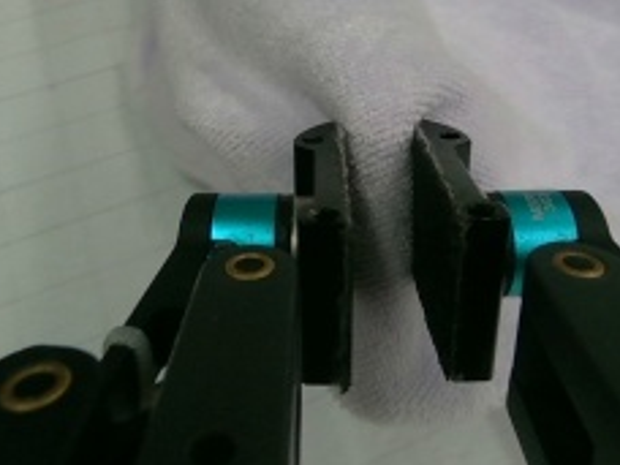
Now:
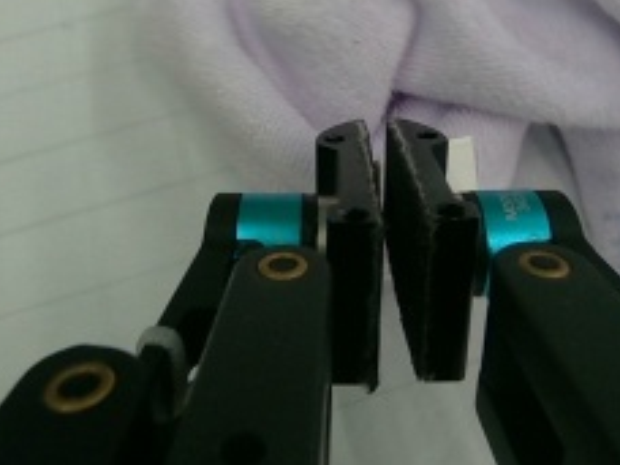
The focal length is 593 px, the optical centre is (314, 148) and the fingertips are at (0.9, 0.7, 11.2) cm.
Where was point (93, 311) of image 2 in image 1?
[91, 319]
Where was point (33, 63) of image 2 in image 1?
[27, 117]
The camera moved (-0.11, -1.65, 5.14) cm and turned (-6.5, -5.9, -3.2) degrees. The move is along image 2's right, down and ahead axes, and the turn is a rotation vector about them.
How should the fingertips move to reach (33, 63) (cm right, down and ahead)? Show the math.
Same point in image 1: (27, 117)
Lens distortion: small
With the camera's turn undone = (27, 117) rotated by (6.5, 5.9, 3.2) degrees = (100, 38)
Disparity in x = 100 - 33 = 67 px
Pixels from centre = 100 - 314 = -214 px
Depth = (focal length · move right - pixels from centre · move ahead) / disparity = (593 · (-0.11) - (-214) · 5.14) / 67 = (-65.23 - (-1099.96)) / 67 = 1034.73 / 67 = 15.4 cm
Right of the camera = (x - centre x) · depth / focal length = (33 - 314) · 15.4 / 593 = -7.3 cm
Down from the camera = (y - centre y) · depth / focal length = (63 - 148) · 15.4 / 593 = -2.2 cm
Offset = (right, down, depth) - fingertips = (-7.3, -2.2, 15.4) - (0.9, 0.7, 11.2) = (-8.2, -2.9, 4.2) cm
Is that point where the fingertips would close? no
